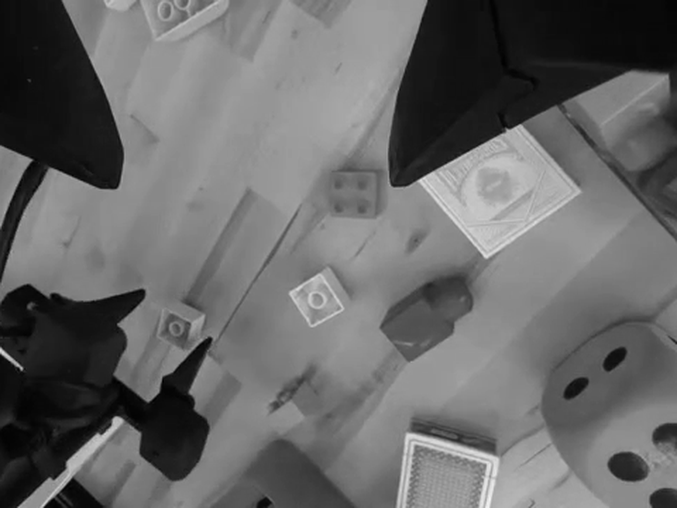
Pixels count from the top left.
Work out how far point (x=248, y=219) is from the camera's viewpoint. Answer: 14 in
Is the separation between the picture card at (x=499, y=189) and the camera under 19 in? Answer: yep
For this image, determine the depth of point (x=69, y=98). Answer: 3 in
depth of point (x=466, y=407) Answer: 14 in
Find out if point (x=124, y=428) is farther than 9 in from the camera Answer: yep
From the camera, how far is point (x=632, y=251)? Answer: 11 in
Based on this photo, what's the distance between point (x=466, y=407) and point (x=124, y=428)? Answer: 14 in
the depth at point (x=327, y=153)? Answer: 13 in
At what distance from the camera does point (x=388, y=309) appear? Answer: 14 in
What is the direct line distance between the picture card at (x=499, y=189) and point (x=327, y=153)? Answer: 5 in
